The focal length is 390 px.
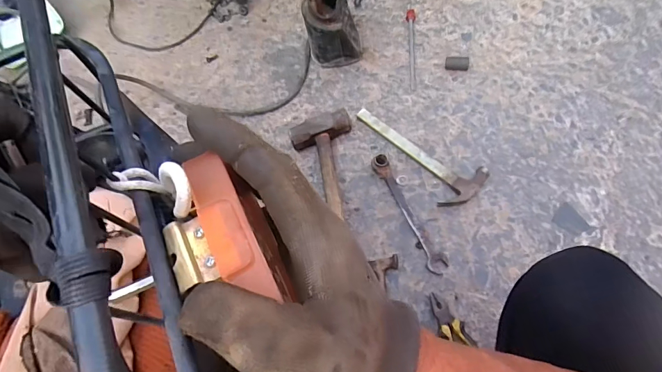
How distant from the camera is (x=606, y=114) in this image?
33.54 inches

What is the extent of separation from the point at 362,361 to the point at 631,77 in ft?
3.44

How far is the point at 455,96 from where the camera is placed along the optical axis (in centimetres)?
92.5

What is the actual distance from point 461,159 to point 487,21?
1.397ft

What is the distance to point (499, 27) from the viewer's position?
99.9cm

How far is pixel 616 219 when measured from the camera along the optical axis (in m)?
0.76

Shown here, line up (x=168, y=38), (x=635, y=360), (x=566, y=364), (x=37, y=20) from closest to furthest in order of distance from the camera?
1. (x=37, y=20)
2. (x=635, y=360)
3. (x=566, y=364)
4. (x=168, y=38)

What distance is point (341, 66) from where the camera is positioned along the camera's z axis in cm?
100.2

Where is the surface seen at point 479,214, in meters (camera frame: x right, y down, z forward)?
(0.311, 0.059, 0.798)

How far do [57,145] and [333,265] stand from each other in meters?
0.11

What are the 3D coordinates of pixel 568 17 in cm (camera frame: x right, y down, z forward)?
(62.3, -44.3, 98.8)

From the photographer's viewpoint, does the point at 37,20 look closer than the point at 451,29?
Yes

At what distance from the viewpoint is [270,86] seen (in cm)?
101.2

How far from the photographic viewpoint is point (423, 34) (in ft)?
3.33

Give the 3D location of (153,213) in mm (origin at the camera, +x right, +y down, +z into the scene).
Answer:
(-78, 12, 178)

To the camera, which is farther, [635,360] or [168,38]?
[168,38]

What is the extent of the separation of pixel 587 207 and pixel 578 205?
17 millimetres

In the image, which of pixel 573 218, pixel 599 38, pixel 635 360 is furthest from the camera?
pixel 599 38

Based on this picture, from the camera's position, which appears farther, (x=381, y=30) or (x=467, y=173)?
(x=381, y=30)

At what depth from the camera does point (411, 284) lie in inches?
29.72

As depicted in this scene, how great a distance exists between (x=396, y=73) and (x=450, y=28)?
204 millimetres

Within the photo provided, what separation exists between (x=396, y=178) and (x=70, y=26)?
3.465 ft

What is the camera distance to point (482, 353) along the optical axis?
221mm
